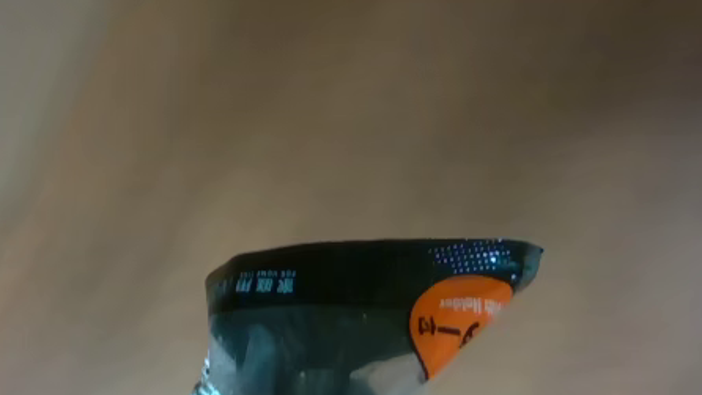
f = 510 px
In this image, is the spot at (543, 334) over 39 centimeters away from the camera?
No

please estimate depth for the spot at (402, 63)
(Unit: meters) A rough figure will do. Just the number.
0.30

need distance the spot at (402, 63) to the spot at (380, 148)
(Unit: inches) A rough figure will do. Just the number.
2

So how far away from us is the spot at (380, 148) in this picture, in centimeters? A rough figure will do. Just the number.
29

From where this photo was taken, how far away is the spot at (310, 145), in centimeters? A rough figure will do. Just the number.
30

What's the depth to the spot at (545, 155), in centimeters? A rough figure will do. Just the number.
27

